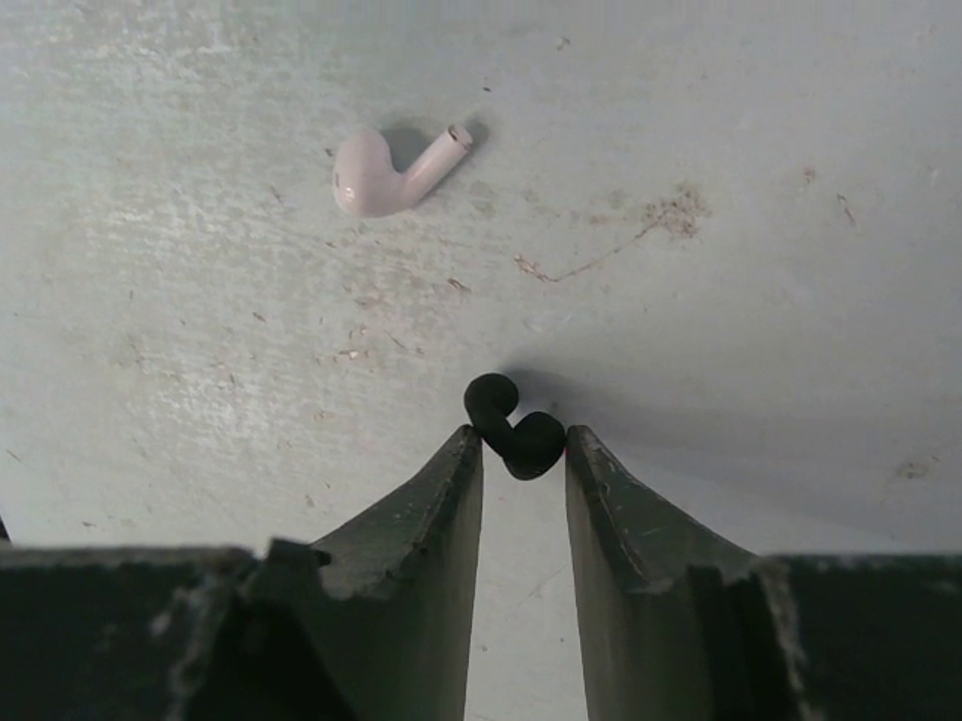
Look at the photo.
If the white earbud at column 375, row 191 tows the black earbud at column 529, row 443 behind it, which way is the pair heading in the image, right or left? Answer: left
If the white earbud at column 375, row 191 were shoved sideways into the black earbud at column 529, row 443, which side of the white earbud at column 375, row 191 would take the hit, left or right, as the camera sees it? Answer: right
